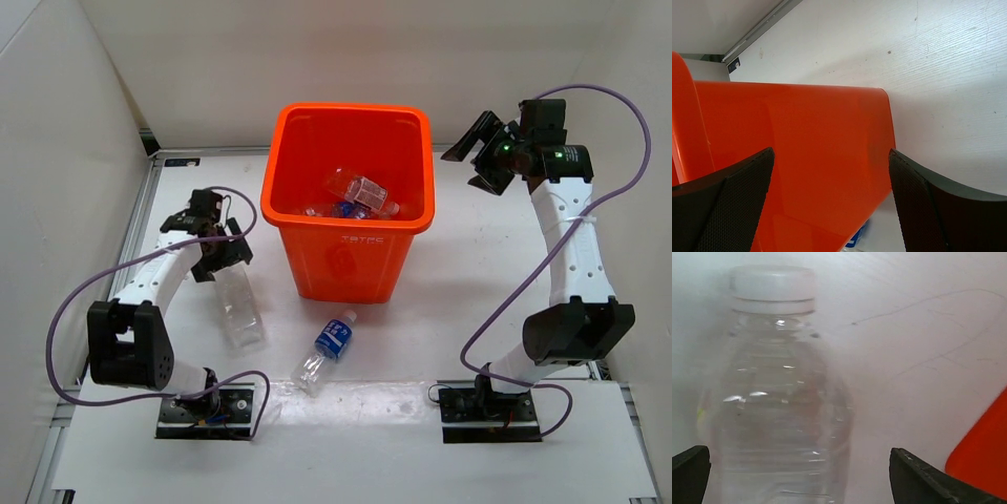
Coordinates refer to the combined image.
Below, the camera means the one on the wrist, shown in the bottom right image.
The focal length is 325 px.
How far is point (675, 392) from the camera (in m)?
0.214
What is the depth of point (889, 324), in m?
0.207
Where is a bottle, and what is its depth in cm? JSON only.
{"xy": [774, 448], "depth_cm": 24.4}
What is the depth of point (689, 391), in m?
0.215
